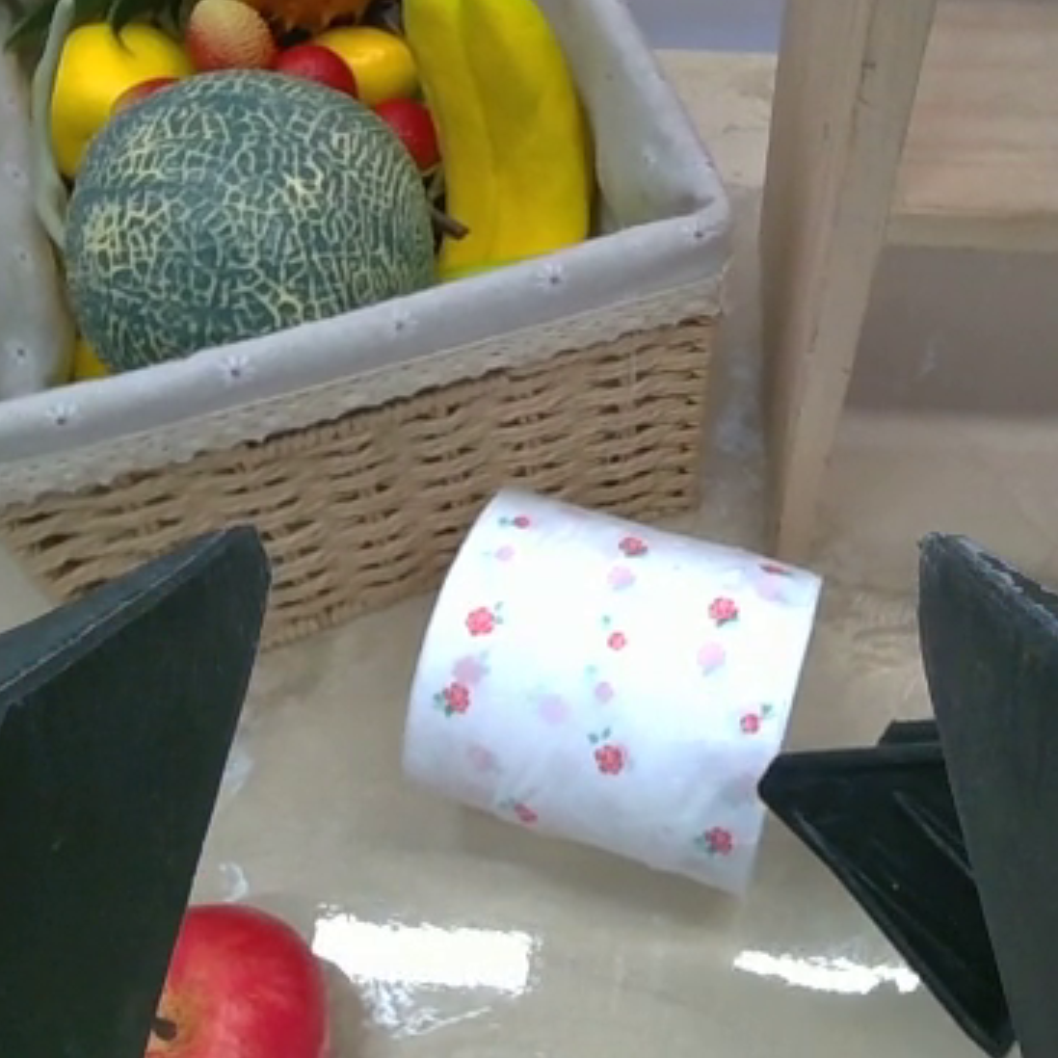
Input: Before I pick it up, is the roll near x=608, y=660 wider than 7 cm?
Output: Yes.
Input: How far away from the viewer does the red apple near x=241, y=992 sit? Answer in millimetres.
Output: Approx. 323 mm.
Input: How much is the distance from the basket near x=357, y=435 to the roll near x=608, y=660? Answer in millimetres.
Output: Approx. 111 mm.
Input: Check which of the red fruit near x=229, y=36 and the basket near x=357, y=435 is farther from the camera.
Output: The red fruit.
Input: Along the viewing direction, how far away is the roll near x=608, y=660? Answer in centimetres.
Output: Approx. 34.4 cm.
